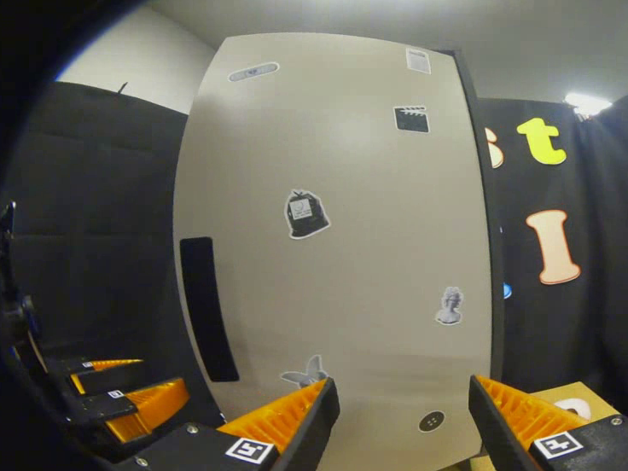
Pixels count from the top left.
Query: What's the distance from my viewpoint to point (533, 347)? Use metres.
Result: 0.605 meters
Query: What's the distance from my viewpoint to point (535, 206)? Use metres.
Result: 0.735 meters
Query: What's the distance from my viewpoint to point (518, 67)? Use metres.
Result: 0.914 meters
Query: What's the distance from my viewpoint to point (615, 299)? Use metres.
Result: 0.471 meters
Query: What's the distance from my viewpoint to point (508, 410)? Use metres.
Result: 0.072 meters
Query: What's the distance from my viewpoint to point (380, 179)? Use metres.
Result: 0.267 meters
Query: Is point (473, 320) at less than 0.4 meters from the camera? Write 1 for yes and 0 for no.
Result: 1
